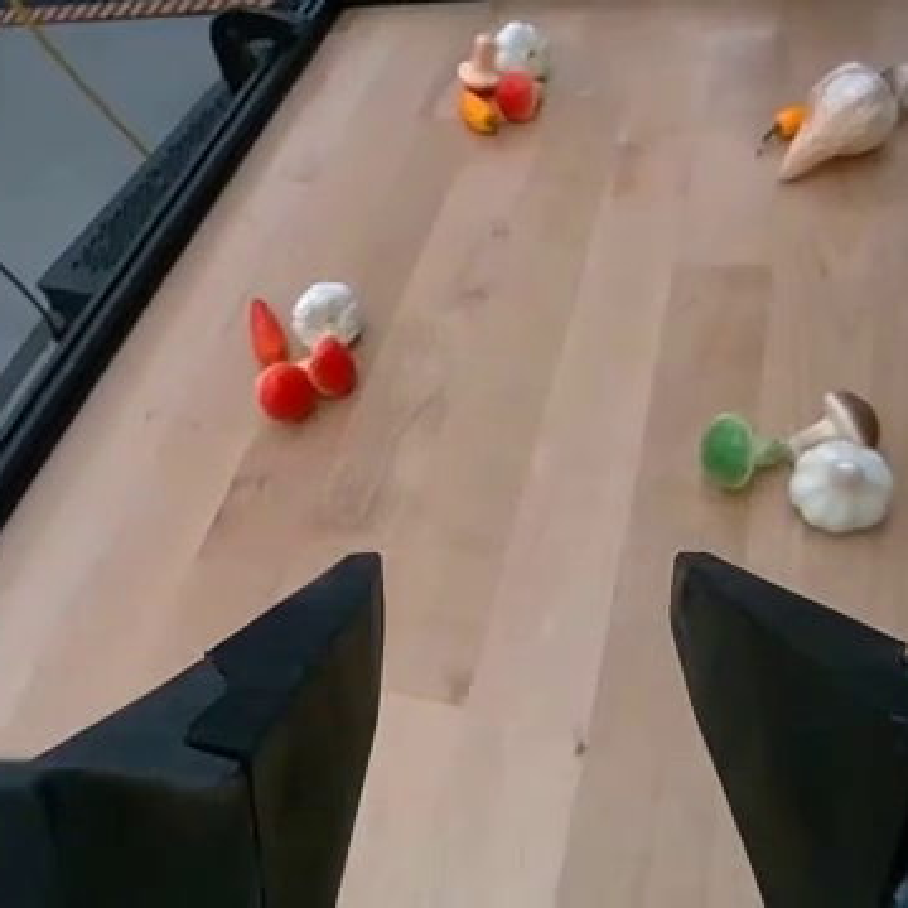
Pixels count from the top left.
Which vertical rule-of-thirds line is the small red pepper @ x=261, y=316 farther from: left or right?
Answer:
right
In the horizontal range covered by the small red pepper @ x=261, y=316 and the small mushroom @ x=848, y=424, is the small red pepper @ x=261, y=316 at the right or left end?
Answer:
left
